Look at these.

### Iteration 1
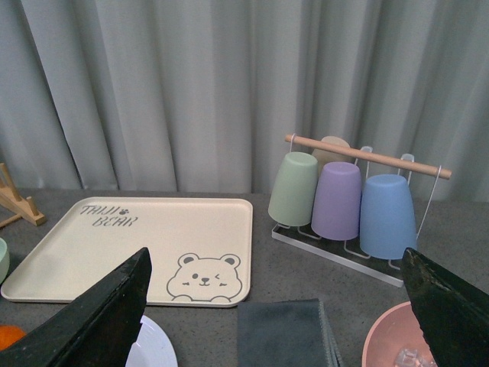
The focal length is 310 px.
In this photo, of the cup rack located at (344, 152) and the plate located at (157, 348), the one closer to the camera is the plate.
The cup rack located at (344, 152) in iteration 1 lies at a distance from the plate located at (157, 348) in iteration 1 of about 38.4 cm.

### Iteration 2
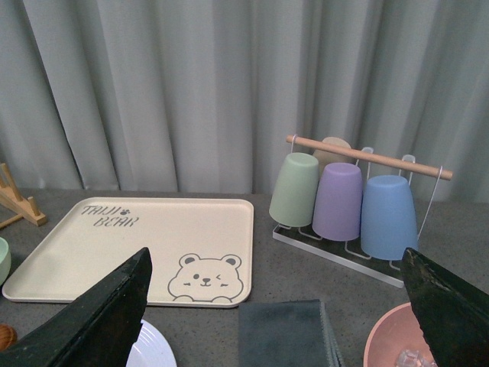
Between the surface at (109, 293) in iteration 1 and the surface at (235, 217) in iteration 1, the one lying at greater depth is the surface at (235, 217) in iteration 1.
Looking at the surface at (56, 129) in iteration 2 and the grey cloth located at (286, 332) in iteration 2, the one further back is the surface at (56, 129) in iteration 2.
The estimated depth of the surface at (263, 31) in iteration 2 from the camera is 56.0 cm.
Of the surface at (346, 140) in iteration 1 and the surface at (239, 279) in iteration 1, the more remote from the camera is the surface at (346, 140) in iteration 1.
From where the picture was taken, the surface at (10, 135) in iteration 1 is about 67.0 cm away.
